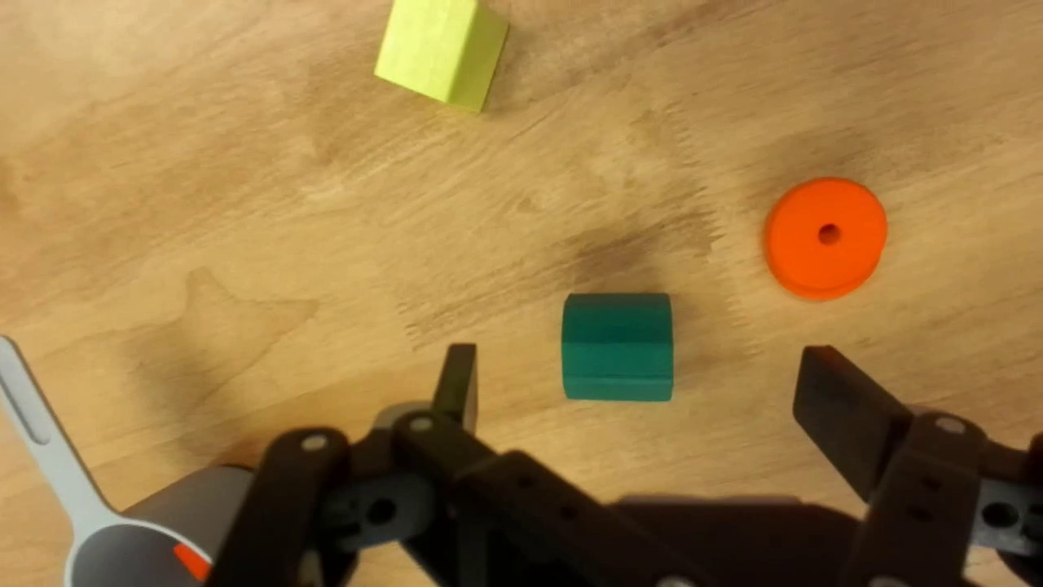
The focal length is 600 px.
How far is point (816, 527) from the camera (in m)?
0.090
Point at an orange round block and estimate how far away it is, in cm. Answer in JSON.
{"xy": [827, 221], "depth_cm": 19.7}
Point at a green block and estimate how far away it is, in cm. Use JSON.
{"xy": [617, 324], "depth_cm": 20.7}
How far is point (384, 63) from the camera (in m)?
0.205
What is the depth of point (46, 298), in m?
0.291
